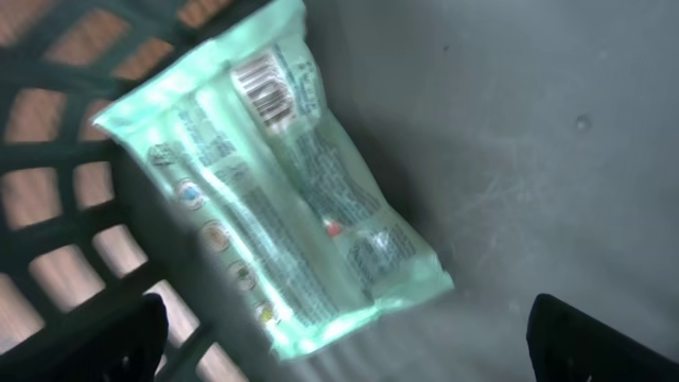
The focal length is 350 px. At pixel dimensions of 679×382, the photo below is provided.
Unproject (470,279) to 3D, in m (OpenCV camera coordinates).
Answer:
(0.057, 0.039, 0.151)

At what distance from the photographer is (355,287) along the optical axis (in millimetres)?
136

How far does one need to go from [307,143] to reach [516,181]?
3.45 inches

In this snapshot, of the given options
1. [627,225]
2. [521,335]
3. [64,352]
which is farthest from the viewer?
[627,225]

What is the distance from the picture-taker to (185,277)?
151 millimetres

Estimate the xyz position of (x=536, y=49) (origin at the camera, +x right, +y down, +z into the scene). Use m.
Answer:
(0.076, -0.055, 0.132)

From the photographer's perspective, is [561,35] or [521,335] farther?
[561,35]

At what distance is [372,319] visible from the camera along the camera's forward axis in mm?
155

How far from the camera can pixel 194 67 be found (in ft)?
0.39

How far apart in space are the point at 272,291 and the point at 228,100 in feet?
0.24

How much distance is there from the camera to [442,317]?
15.5cm

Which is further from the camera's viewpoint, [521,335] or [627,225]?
[627,225]

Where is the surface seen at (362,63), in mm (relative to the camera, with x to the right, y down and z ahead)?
(8, -51, 135)

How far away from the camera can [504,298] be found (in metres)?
0.15

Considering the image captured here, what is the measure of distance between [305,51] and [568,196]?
0.12 metres

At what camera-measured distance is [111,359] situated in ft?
0.22

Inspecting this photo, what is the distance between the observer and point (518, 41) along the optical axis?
0.433ft

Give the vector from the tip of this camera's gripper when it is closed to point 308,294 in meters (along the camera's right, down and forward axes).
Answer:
(-0.012, 0.007, 0.040)

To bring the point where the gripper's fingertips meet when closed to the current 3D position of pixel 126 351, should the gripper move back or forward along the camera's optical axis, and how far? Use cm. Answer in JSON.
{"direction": "back", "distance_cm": 2.3}

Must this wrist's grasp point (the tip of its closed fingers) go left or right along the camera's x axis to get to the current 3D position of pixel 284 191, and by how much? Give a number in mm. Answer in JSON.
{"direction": "left", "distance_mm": 19}

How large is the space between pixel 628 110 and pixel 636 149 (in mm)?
16

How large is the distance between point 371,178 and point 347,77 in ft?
0.14

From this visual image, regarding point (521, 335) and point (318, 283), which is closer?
point (521, 335)

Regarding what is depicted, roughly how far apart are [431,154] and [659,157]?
9.0 centimetres

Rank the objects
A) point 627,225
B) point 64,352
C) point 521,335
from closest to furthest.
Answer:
point 64,352 → point 521,335 → point 627,225

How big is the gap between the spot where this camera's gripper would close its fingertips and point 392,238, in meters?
0.05

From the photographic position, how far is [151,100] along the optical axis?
12.4cm
